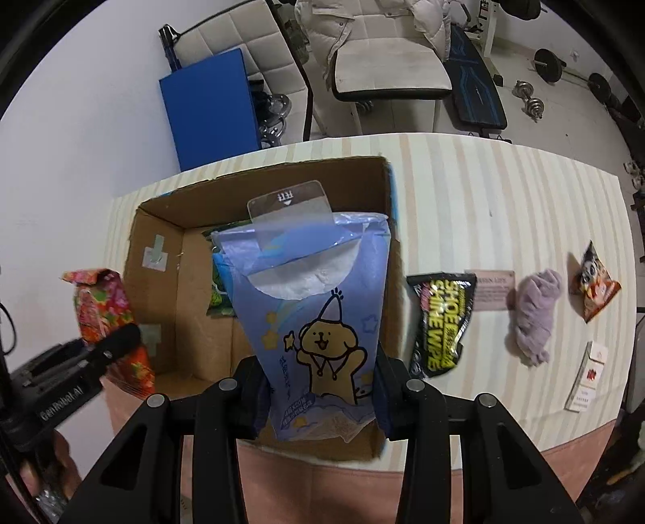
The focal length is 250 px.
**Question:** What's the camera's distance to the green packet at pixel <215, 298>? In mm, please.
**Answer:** The green packet at pixel <215, 298> sits about 287 mm away.

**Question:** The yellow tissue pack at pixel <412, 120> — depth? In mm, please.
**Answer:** I'd need a view that shows the yellow tissue pack, and this one doesn't.

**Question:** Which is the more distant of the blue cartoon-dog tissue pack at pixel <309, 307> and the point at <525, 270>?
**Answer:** The point at <525, 270>.

